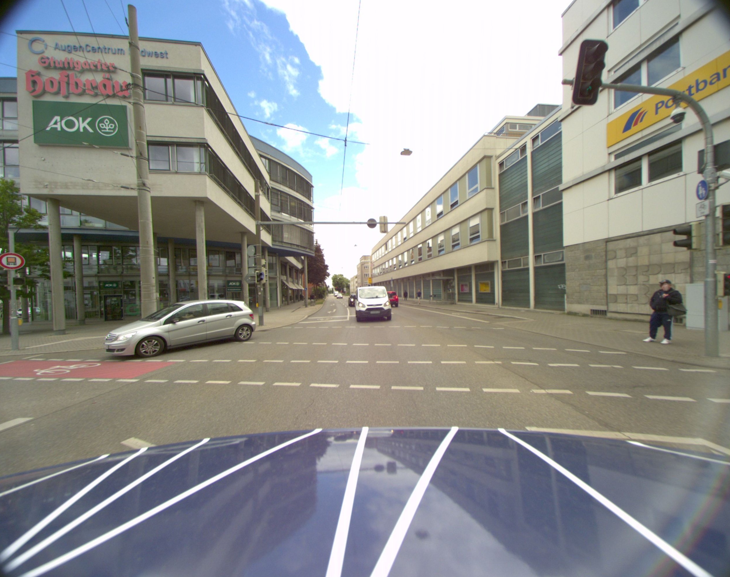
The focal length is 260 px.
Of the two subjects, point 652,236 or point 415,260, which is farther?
point 415,260

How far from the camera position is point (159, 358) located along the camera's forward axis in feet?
25.3

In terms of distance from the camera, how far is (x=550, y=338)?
28.8 ft

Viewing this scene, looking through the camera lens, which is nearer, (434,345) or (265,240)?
(434,345)

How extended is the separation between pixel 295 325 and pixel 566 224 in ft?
50.0

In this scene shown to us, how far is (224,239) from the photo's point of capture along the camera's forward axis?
2383 centimetres

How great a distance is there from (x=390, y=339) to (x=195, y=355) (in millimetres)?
6416

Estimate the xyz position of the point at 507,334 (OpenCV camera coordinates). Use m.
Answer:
(5.39, 1.76, 9.93)

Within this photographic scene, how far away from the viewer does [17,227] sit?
51.6ft

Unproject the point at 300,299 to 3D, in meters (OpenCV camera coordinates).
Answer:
(-14.29, 2.59, 58.79)

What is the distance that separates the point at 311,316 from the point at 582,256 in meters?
17.0

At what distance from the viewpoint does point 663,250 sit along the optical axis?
31.2 feet

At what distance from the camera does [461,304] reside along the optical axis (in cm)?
2630

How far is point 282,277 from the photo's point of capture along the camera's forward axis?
120ft

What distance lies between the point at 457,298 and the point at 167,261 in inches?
1107

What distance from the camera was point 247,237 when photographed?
23.8m

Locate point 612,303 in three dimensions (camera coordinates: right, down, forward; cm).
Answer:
(1055, 66, 1120)

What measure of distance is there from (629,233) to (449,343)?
9034 millimetres

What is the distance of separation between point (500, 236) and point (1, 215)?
3059cm

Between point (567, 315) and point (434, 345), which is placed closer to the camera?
point (434, 345)

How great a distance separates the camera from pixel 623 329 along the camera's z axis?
979cm

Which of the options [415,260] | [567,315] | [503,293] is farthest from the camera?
[415,260]

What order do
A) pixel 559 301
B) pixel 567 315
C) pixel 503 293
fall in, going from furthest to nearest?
pixel 503 293
pixel 559 301
pixel 567 315
